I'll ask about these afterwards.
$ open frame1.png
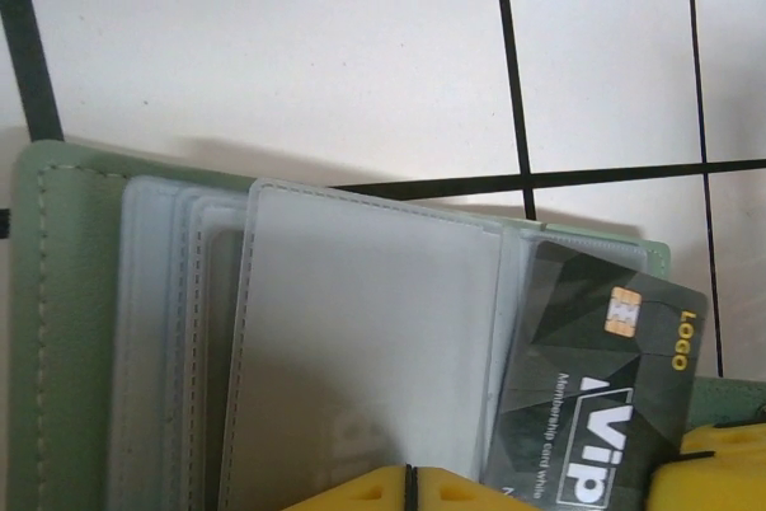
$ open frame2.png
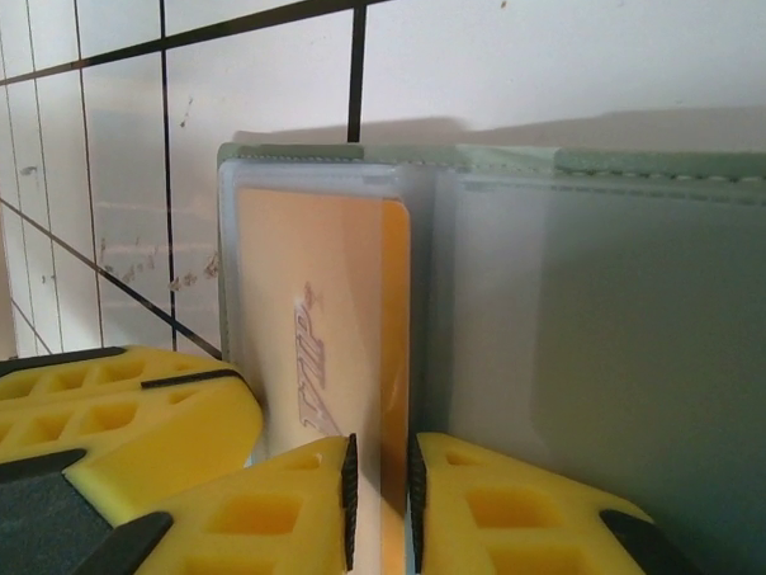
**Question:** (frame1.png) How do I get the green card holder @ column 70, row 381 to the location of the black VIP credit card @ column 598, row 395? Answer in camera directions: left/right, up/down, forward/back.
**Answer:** right by 9 centimetres, down by 1 centimetre, forward by 5 centimetres

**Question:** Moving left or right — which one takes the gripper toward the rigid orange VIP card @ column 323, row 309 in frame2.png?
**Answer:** left

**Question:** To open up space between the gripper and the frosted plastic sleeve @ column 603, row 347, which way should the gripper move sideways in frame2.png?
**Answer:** left

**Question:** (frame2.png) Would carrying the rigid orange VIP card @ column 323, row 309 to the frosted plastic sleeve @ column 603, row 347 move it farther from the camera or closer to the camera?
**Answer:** closer

